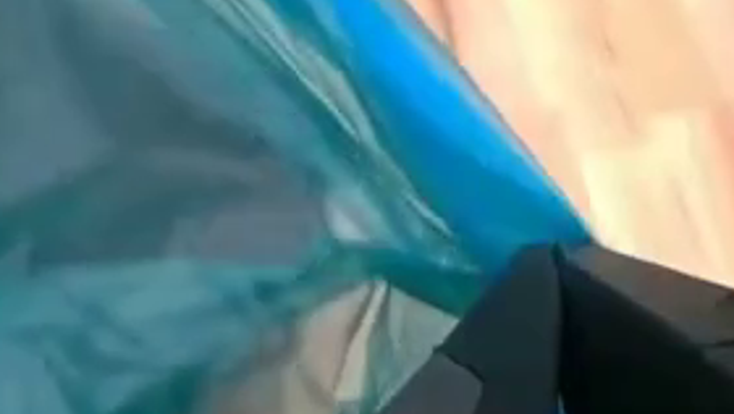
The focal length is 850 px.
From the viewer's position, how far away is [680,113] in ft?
1.33

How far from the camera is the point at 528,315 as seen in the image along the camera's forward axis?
0.274 ft

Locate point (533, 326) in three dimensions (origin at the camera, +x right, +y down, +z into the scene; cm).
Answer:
(1.6, 1.1, 8.1)

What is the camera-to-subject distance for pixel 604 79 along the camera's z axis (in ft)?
1.36

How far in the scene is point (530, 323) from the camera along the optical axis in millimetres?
81

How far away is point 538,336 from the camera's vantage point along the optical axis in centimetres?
7.9

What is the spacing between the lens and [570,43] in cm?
42.5

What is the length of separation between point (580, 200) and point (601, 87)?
2.60 inches

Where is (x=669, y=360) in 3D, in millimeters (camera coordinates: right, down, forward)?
(26, 13, 71)

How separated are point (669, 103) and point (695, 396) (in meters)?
0.37

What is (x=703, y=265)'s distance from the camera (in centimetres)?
36.8

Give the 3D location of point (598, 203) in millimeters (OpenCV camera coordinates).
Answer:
(107, -2, 383)

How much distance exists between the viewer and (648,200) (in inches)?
15.09

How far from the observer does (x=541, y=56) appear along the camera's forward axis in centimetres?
42.1
